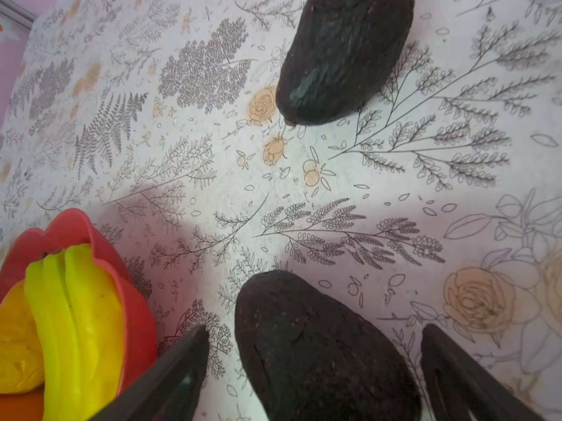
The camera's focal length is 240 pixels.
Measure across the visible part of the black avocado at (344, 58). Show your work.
Real size ≈ 5.2 cm
Edge pixels: (293, 39), (389, 75)
Size in the image = sqrt((389 - 293)^2 + (75 - 39)^2) = 103 px
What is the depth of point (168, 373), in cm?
7.0
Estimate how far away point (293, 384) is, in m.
0.086
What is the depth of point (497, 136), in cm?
11.3
